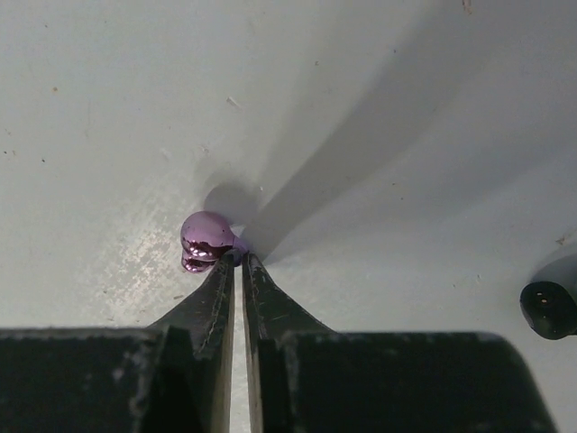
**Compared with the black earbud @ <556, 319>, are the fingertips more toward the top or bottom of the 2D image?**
The fingertips are closer to the top edge than the black earbud @ <556, 319>.

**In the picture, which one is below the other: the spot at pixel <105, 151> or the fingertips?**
In the picture, the fingertips are below the spot at pixel <105, 151>.

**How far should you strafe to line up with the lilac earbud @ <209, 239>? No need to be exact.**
That's 1 centimeter to the left.

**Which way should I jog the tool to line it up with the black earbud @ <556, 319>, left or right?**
I'd say right.

